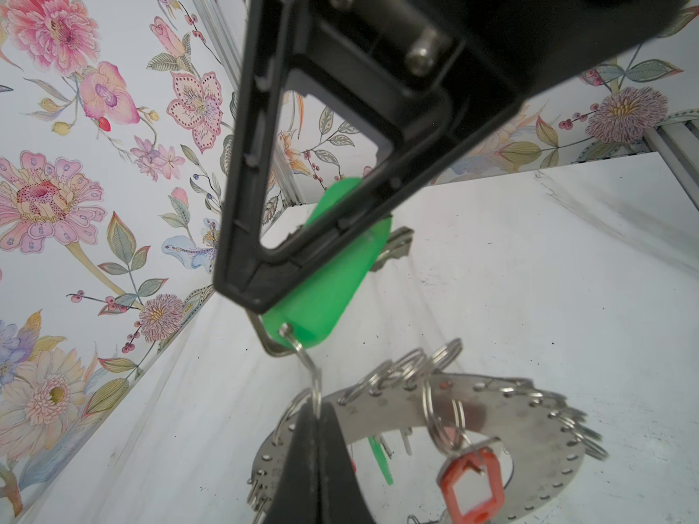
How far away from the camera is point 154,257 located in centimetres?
52.7

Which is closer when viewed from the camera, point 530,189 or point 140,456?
point 140,456

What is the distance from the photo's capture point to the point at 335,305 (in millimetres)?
83

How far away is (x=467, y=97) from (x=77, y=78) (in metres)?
0.632

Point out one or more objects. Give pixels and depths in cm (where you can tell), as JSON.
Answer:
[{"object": "green tag", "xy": [320, 295], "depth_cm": 8.1}, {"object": "small split ring", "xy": [313, 371]}, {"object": "red tag", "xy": [469, 483]}, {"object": "silver key", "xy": [395, 247]}]

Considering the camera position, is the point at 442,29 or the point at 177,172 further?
the point at 177,172

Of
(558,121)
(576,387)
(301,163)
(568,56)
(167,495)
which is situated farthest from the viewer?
(301,163)

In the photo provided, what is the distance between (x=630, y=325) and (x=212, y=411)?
1.516 feet

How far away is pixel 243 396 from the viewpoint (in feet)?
1.238

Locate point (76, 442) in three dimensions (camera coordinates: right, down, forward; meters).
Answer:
(-0.432, 0.268, 0.425)

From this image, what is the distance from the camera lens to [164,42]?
0.543 m

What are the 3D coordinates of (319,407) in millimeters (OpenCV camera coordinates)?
(-10, 41, 90)

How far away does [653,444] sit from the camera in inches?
9.39

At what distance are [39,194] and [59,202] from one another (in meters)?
0.024

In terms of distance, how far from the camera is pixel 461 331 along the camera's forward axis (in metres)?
0.352

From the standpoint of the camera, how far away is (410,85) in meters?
0.069

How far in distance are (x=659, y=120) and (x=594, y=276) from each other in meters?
0.351

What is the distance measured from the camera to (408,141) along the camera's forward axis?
0.257ft
